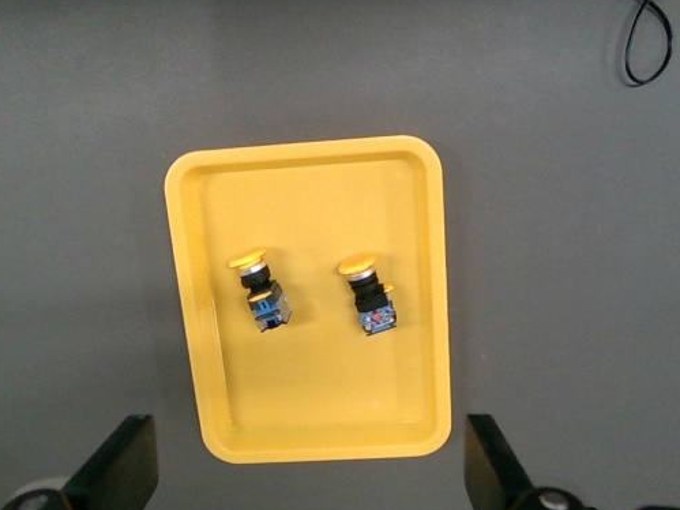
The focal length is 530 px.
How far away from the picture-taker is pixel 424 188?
50.7 cm

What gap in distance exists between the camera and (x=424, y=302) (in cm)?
54.5

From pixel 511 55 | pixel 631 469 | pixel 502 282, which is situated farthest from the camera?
pixel 631 469

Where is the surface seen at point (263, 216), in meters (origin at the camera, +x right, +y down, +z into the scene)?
(-0.078, -0.040, 0.538)

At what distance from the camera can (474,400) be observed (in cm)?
57.6

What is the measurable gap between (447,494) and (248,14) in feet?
1.821

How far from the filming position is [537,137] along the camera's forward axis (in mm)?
509

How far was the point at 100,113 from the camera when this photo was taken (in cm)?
52.5

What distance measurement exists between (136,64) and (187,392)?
1.152ft

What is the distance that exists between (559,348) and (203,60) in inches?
18.36

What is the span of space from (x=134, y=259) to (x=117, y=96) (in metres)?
0.168

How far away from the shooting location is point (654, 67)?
0.490 metres

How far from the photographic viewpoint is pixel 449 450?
591 mm

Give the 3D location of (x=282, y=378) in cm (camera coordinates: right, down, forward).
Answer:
(-6.3, 13.5, 57.9)

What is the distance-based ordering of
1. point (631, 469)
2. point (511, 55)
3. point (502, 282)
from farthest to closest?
point (631, 469) > point (502, 282) > point (511, 55)

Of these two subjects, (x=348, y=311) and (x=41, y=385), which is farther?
(x=41, y=385)

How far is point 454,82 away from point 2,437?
0.644 m

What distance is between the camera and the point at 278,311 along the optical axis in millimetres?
522

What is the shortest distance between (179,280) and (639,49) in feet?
1.618

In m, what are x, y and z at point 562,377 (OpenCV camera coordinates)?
(0.237, 0.130, 0.564)

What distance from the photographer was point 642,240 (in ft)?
1.728

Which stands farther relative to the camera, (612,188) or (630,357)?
(630,357)
